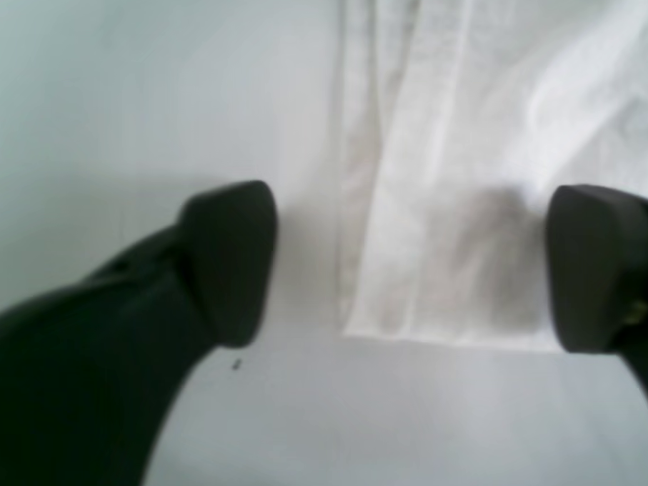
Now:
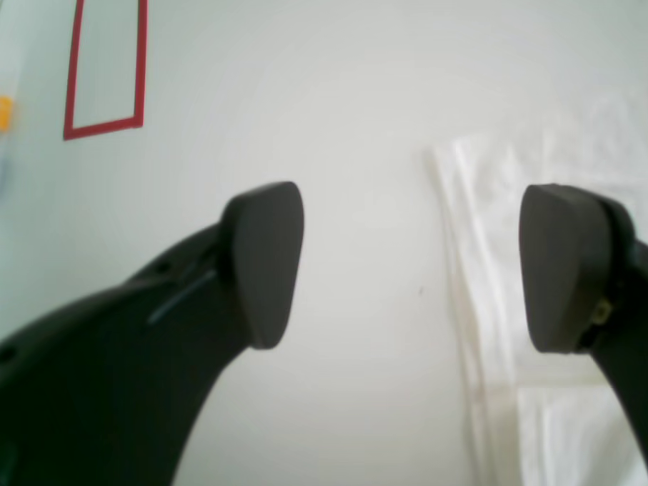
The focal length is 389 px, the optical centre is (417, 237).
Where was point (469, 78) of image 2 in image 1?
out of view
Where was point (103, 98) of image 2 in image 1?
out of view
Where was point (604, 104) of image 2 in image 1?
[639, 54]
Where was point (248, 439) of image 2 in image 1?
out of view
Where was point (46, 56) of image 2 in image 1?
out of view
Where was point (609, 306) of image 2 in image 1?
on the gripper
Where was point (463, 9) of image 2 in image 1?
out of view
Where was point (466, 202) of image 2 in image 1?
[358, 189]
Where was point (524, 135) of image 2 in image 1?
[494, 76]
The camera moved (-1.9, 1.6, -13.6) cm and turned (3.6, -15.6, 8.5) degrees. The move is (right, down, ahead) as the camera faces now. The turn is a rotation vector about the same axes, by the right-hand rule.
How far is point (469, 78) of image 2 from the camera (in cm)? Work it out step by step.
In image 1: out of view, so can't triangulate
Estimated depth ≈ 27.4 cm
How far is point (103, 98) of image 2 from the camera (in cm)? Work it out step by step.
In image 1: out of view, so can't triangulate
Estimated depth ≈ 36.4 cm
